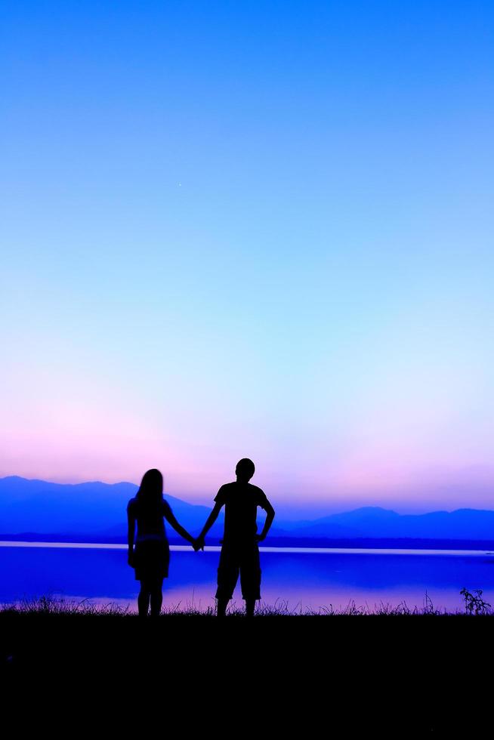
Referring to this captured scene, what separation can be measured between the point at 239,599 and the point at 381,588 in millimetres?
11402

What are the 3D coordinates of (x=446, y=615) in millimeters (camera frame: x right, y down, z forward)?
(3599, 4415, 13000)

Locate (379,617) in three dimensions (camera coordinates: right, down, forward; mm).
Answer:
(2231, 4164, 12148)

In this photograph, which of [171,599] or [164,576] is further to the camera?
[171,599]

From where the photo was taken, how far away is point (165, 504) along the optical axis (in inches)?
375

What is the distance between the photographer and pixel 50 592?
29.9 meters

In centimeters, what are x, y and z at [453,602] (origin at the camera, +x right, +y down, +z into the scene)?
(831, 934, 2903)

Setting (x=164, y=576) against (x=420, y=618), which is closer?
(x=164, y=576)

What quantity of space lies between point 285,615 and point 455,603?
18.3 metres

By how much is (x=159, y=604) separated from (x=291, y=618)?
3.05 m

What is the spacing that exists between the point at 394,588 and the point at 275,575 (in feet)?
34.7

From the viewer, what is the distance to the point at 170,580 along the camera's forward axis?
40.2m

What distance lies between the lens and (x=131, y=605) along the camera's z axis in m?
25.0

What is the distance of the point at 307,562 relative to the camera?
6925 cm

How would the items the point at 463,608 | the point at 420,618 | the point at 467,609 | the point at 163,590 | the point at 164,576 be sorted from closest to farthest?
the point at 164,576 → the point at 420,618 → the point at 467,609 → the point at 463,608 → the point at 163,590

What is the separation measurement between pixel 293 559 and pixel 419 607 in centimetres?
5182

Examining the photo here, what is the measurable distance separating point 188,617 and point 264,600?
51.5 feet

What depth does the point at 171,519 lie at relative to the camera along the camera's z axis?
9.72 m

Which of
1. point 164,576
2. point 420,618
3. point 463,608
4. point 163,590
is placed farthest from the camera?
point 163,590

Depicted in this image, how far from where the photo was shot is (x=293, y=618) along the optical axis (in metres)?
11.5

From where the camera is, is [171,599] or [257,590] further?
[171,599]

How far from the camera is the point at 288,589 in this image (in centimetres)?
3425

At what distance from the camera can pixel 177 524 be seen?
32.0 ft
